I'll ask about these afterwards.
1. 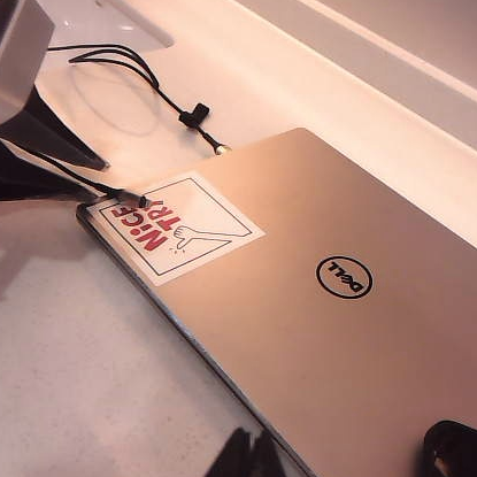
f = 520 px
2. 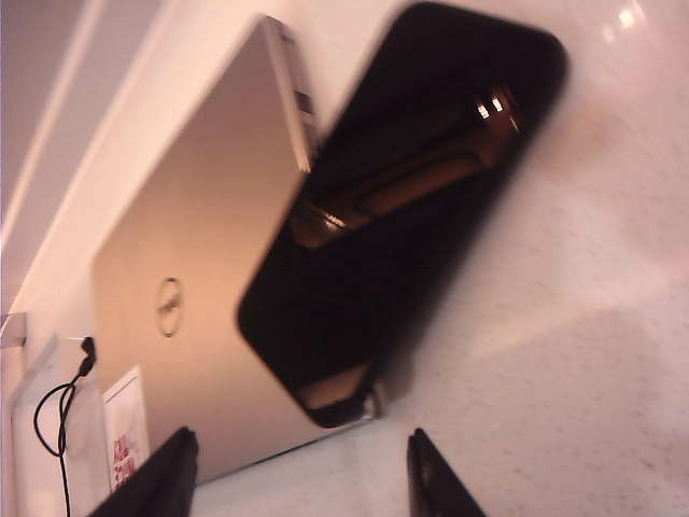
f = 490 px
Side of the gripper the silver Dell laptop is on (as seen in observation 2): left
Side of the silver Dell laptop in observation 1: right.
